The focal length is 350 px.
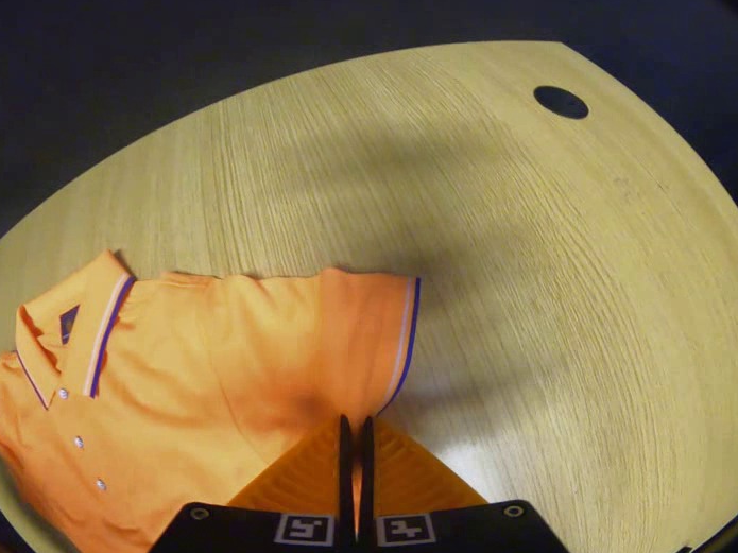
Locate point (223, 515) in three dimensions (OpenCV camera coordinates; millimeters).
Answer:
(-37, 71, 62)

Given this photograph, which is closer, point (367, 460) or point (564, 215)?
point (367, 460)

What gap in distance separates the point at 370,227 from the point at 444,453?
158 mm

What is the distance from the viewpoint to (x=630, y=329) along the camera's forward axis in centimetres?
17.1

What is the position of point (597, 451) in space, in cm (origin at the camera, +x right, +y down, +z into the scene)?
(14.1, 11.8, 14.5)

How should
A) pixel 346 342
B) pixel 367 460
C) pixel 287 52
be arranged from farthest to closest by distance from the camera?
pixel 287 52 → pixel 346 342 → pixel 367 460

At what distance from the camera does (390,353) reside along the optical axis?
0.565 feet

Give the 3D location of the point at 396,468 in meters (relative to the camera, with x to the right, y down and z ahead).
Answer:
(0.011, 0.078, 0.104)

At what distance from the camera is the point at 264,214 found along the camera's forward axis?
0.223 meters

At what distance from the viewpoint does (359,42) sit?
10.27 inches

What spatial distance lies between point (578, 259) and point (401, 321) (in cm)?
12.6

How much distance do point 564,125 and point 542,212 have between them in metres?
0.121

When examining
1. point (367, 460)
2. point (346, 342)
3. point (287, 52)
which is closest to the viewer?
point (367, 460)

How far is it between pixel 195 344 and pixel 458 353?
15.6 centimetres

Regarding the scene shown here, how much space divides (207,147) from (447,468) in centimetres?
31.1

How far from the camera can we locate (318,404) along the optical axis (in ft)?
0.550

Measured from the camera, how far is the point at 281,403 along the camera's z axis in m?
0.170

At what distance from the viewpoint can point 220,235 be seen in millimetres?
220

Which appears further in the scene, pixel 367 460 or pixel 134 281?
pixel 134 281

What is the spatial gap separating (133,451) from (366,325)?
0.628ft

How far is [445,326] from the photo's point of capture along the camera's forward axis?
184 millimetres

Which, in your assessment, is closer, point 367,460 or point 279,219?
point 367,460

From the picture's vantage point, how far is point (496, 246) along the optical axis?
20.0 cm
